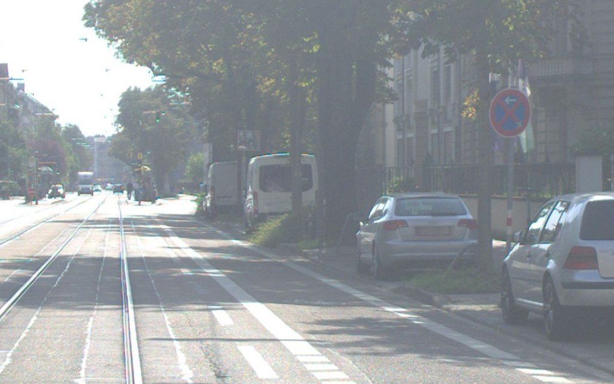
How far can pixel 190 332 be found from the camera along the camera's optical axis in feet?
64.5

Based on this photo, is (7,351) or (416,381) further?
(7,351)

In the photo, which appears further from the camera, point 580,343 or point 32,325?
point 32,325

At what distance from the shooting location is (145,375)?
15548 mm

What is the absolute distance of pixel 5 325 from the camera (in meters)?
20.6

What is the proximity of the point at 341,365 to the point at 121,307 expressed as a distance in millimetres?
7544

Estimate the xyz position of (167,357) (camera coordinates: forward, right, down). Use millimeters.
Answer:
(16963, -1164, 1372)

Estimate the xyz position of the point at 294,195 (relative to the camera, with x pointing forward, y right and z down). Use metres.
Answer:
(60.19, -0.37, 0.10)

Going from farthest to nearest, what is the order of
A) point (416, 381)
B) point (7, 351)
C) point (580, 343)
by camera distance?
point (580, 343) > point (7, 351) > point (416, 381)

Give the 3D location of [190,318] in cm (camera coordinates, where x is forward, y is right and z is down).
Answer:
(2168, -123, 134)

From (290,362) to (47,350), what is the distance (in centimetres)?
228

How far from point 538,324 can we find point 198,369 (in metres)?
6.50

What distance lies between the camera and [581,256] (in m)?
19.5

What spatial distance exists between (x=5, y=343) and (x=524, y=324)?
237 inches

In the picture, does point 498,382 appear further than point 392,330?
No

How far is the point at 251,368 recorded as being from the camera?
52.5ft

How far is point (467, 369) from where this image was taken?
16.3 meters

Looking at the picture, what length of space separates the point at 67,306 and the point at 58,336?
14.9ft

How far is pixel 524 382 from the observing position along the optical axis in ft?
50.6

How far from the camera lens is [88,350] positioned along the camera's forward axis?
17.7m

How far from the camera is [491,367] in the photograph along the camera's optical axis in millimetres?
16410

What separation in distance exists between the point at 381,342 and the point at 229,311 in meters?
4.28

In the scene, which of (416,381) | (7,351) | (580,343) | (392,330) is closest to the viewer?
(416,381)
